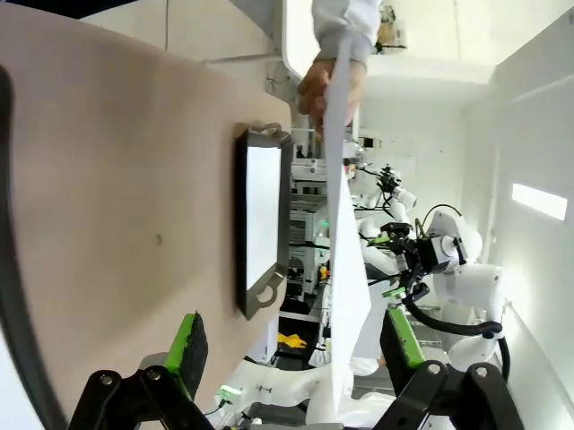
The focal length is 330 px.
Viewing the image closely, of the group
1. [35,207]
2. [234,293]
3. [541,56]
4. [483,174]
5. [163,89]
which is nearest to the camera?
[35,207]

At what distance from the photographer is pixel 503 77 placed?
305.1 cm

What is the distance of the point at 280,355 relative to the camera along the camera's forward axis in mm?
3210

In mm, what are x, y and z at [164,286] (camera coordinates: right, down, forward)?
(-161, 91, 408)

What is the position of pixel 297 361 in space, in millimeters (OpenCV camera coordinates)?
(125, 1507, 3196)

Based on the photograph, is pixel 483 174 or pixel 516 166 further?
pixel 483 174

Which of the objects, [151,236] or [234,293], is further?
[234,293]

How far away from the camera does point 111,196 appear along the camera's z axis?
0.996ft

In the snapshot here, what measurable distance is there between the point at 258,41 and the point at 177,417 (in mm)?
3237

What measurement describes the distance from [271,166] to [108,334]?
52.9 cm

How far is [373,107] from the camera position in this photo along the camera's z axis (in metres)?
4.672

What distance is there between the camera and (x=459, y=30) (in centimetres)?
321.3

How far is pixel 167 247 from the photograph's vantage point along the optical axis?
408 millimetres

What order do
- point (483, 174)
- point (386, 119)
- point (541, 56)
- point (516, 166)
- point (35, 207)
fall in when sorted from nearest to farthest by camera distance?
point (35, 207) < point (541, 56) < point (516, 166) < point (483, 174) < point (386, 119)

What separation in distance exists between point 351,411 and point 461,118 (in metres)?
4.914

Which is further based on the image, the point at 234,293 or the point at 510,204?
the point at 510,204

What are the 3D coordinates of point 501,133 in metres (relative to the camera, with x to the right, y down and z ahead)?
(2.619, -1.024, 3.230)

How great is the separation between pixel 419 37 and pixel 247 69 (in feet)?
8.043

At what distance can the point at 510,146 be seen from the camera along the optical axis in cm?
295.8

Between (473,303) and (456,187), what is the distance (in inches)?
187.46

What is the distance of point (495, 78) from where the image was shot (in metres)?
3.318

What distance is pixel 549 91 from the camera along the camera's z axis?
2010 mm

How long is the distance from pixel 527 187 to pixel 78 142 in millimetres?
3435
